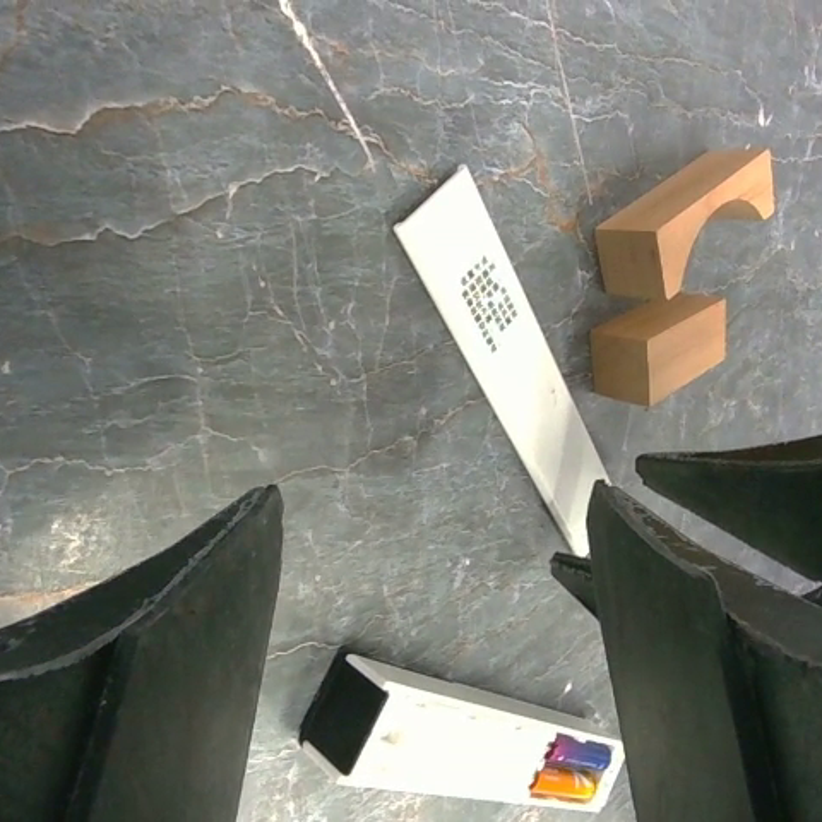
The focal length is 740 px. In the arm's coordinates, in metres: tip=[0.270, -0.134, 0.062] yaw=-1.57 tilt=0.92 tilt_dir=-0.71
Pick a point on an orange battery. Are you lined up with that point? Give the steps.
Orange battery: at (569, 786)
Where the gripper would land if lowered vertically: (296, 451)
Error right in the image ≈ 0.098 m
Error up in the image ≈ -0.144 m
Image right, in the arm's axes = (cos(yaw), sin(yaw)) = (cos(-1.57), sin(-1.57)) = (0.001, -1.000)
Image up, in the arm's axes = (-sin(yaw), cos(yaw)) = (1.000, 0.001)
Move = error right × image right + error up × image up = 0.098 × (0.001, -1.000) + (-0.144) × (1.000, 0.001) = (-0.144, -0.098) m
Goal = tip + move = (0.270, -0.134) + (-0.144, -0.098) = (0.126, -0.232) m
Distance to move = √((-0.144)² + (-0.098)²) = 0.174 m
Lined up (within 0.02 m)? 0.174 ≥ 0.02, so no
